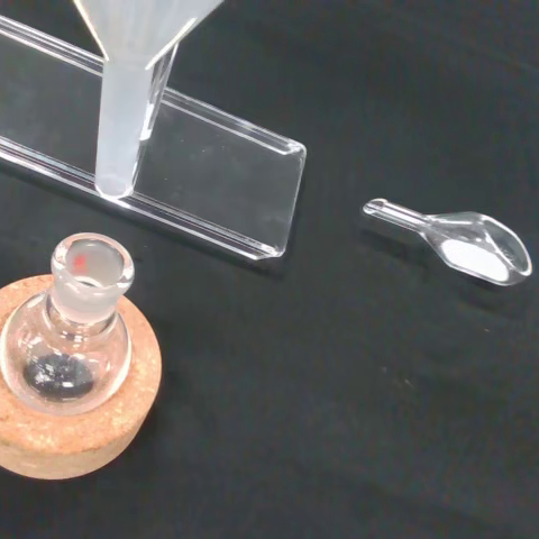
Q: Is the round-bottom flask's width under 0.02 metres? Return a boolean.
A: False
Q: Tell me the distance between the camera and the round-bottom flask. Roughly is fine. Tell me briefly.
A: 0.24 metres from the camera.
